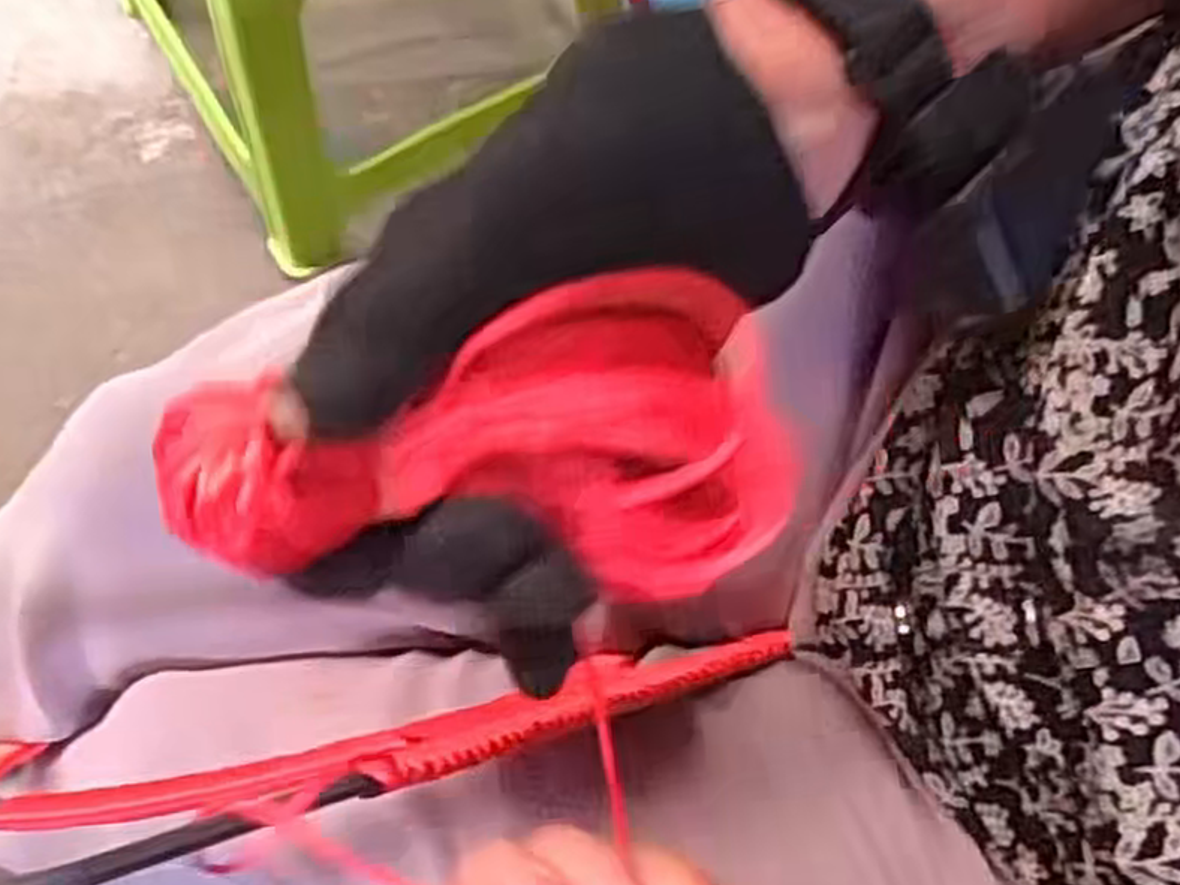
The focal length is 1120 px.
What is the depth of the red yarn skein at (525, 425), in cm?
22.8
